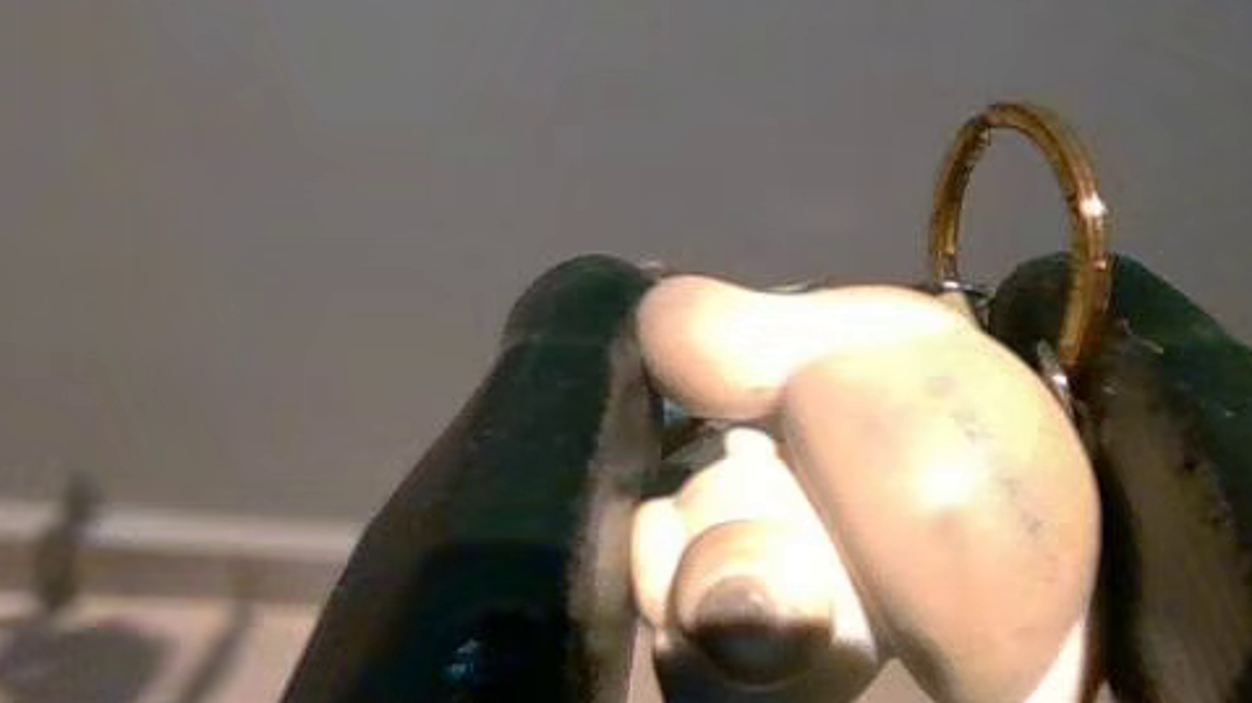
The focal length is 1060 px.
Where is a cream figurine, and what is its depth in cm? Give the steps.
Location: (897, 500)
Edges: (632, 573), (1092, 584)
Size in pixels = sqrt((1092 - 632)**2 + (584 - 573)**2) = 460 px
Actual size ~ 3.1 cm
Distance from the camera = focal length * actual size / size in pixels = 1060 * 3.1 / 460 = 7.1 cm
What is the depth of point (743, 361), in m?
0.078
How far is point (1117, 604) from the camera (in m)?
0.074
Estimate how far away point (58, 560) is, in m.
0.700
